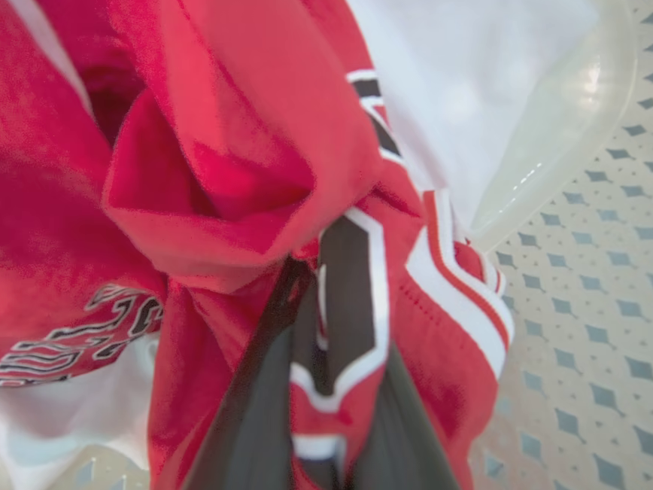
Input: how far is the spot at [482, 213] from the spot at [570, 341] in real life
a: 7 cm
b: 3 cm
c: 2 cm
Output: a
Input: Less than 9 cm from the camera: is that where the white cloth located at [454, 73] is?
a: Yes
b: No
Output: b
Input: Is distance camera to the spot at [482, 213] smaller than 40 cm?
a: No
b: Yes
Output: b
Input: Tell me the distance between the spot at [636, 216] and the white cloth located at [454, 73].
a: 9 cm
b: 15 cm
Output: a
